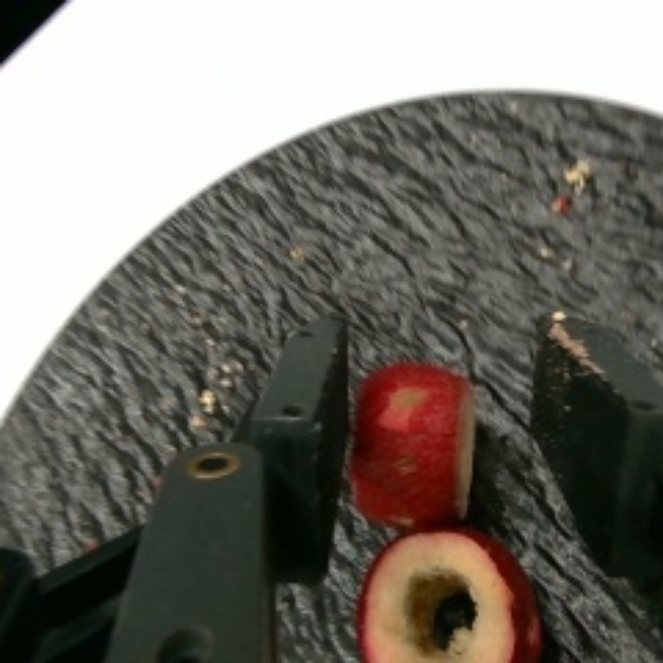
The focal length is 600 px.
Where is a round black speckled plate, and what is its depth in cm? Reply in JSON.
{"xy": [388, 225], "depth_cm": 16.0}
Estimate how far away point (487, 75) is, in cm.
20.2
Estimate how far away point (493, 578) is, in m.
0.092
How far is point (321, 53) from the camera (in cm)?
25.4
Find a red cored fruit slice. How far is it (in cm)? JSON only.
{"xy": [446, 600], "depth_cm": 9.9}
